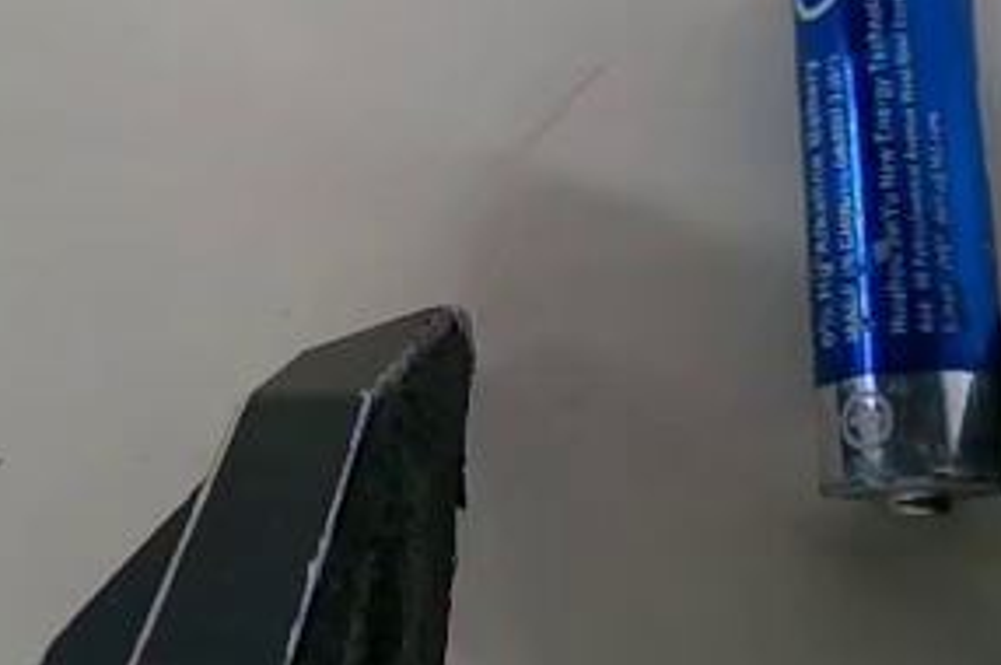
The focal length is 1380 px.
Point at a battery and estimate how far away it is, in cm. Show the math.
Position in the image: (901, 260)
Opposite edges: (808, 187), (986, 173)
Size in the image = √((986 − 808)² + (187 − 173)²) = 179 px
Actual size ≈ 1.3 cm
Distance = focal length × actual size / size in the image = 1380 × 1.3 / 179 = 10.0 cm
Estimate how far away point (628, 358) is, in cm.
10.7
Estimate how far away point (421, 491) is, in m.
0.092
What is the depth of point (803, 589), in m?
0.102
